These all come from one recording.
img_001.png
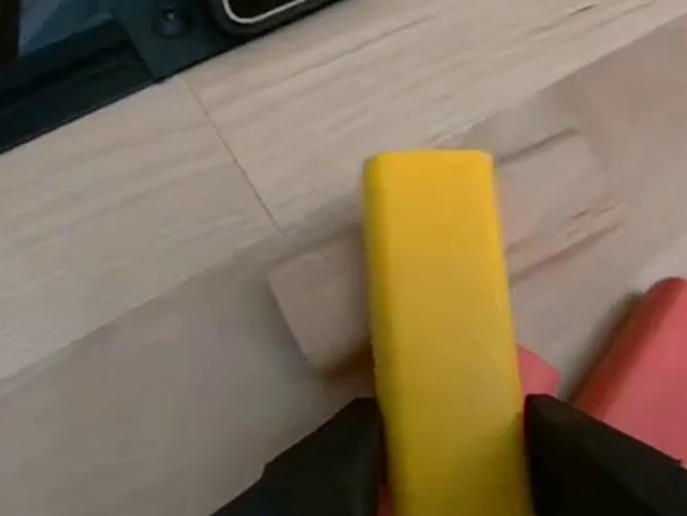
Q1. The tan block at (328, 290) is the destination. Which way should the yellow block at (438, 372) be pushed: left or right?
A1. Left

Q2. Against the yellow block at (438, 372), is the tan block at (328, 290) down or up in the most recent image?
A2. Up

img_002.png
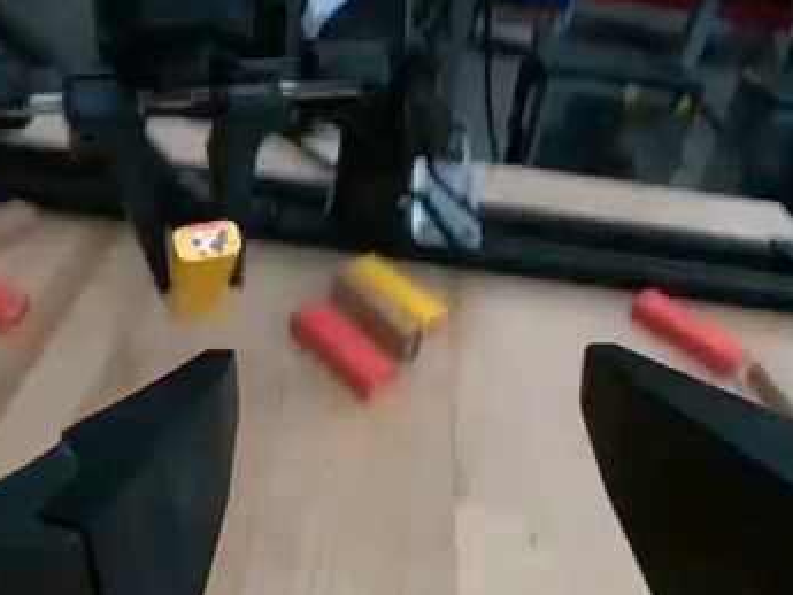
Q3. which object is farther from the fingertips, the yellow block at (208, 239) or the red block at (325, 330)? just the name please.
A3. The red block

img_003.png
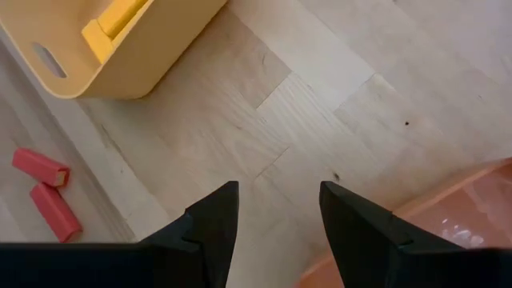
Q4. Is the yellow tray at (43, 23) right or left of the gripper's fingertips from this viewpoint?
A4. Left

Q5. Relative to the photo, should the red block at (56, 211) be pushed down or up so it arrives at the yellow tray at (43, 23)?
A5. Up

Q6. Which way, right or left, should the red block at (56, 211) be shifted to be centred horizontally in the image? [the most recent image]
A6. Right

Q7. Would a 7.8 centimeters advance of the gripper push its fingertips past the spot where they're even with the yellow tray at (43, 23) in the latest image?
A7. No

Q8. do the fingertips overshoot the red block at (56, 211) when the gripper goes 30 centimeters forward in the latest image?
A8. Yes

